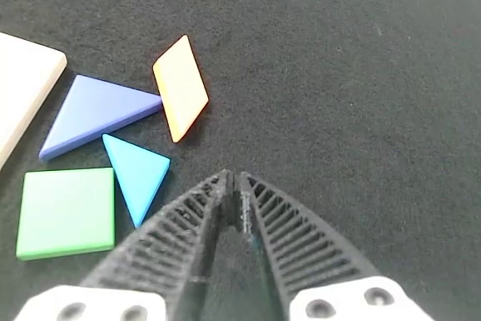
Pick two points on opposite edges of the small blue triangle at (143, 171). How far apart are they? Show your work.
Actual size: about 2.4 cm
Edge pixels: (118, 181), (169, 162)
Size in pixels = sqrt((169 - 118)^2 + (181 - 162)^2) = 54 px
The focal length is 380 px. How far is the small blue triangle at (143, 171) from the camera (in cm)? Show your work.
Distance = focal length * actual size / size in pixels = 380 * 2.4 / 54 = 16.9 cm
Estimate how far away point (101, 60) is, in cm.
20.7
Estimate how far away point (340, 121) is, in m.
0.234
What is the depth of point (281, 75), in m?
0.238
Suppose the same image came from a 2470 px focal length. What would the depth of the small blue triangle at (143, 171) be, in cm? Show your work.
Distance = focal length * actual size / size in pixels = 2470 * 2.4 / 54 = 109.8 cm
